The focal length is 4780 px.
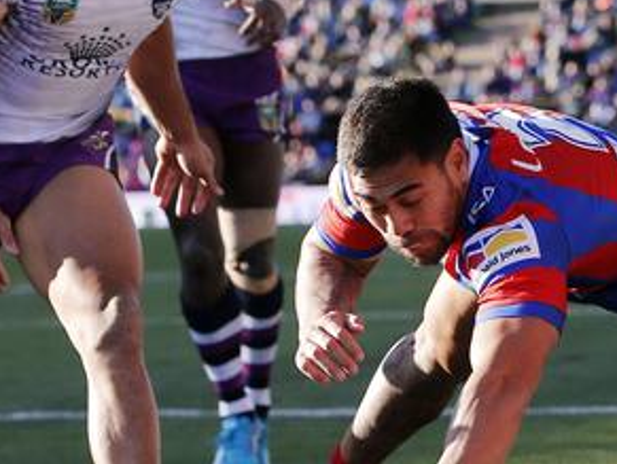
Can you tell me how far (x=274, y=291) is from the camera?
62.0 feet

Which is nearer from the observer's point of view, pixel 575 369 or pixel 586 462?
pixel 586 462

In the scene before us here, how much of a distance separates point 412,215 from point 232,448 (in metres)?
7.07

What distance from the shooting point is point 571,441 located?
63.8ft

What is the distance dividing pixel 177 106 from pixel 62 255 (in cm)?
162

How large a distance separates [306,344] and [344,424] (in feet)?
36.4

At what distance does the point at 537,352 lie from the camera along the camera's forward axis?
972cm

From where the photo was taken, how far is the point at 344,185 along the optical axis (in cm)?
1120

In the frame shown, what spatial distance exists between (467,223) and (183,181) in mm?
3983

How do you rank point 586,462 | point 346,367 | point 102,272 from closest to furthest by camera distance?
point 346,367 < point 102,272 < point 586,462

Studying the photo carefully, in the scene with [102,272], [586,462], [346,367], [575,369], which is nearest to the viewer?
[346,367]

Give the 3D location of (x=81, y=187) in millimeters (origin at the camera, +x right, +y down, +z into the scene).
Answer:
(-618, -121, 13025)

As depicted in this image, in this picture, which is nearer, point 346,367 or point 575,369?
point 346,367

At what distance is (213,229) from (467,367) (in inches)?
234

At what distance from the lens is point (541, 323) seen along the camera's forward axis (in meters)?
9.82

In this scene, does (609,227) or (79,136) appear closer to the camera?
(609,227)

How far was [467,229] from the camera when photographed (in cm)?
1038

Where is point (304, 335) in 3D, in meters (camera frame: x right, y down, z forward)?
(-0.01, 0.23, 10.52)

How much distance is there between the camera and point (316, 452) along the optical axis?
19.5 meters

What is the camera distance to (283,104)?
1905 cm

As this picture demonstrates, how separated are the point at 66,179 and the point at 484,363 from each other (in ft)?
11.7

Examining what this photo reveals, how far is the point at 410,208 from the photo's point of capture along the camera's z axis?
10126 millimetres

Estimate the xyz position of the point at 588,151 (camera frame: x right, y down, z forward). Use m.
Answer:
(0.65, -0.19, 11.03)
